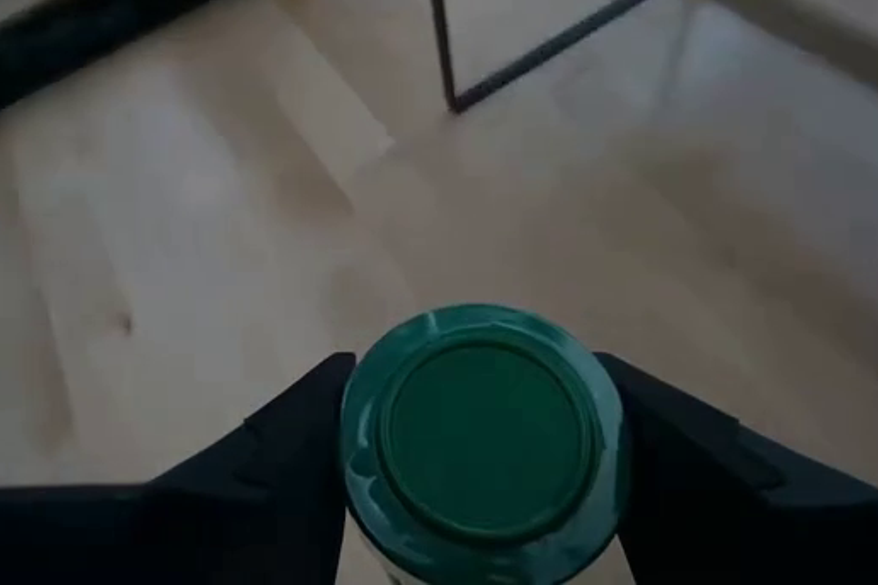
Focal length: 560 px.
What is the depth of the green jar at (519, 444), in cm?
8.2
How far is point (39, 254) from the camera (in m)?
0.342
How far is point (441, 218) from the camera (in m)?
0.302
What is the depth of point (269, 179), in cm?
33.9
